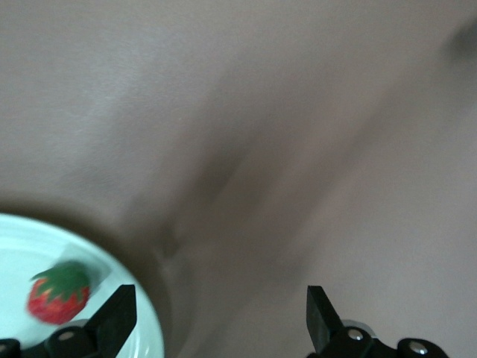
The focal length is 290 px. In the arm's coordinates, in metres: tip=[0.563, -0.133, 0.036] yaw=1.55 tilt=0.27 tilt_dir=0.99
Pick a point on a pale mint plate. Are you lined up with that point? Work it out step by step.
Pale mint plate: at (33, 245)
Spot straight below the gripper: (212, 257)
Gap right in the picture: about -0.107 m
Gap up in the picture: about 0.026 m
Picture right, in the arm's axes = (cos(yaw), sin(yaw)) = (cos(1.55), sin(1.55)) = (0.021, 1.000)
Picture up, in the arm's axes = (-sin(yaw), cos(yaw)) = (-1.000, 0.021)
Move = gap right * picture right + gap up * picture up = -0.107 * (0.021, 1.000) + 0.026 * (-1.000, 0.021) = (-0.028, -0.106) m
New position = tip + move = (0.563, -0.133) + (-0.028, -0.106) = (0.535, -0.239) m
Length of the move = sqrt((-0.028)^2 + (-0.106)^2) = 0.110 m
Lined up (within 0.02 m)? 0.110 >= 0.02, so no
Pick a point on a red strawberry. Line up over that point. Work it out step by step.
Red strawberry: at (60, 291)
Spot straight below the gripper: (212, 257)
Gap right in the picture: about -0.088 m
Gap up in the picture: about 0.005 m, ignoring height (the point only appears below the landing spot because of the viewpoint)
Picture right, in the arm's axes = (cos(yaw), sin(yaw)) = (cos(1.55), sin(1.55)) = (0.021, 1.000)
Picture up, in the arm's axes = (-sin(yaw), cos(yaw)) = (-1.000, 0.021)
Move = gap right * picture right + gap up * picture up = -0.088 * (0.021, 1.000) + 0.005 * (-1.000, 0.021) = (-0.007, -0.088) m
New position = tip + move = (0.563, -0.133) + (-0.007, -0.088) = (0.556, -0.221) m
Length of the move = sqrt((-0.007)^2 + (-0.088)^2) = 0.088 m
Lined up before the move (within 0.02 m)? 0.088 >= 0.02, so no
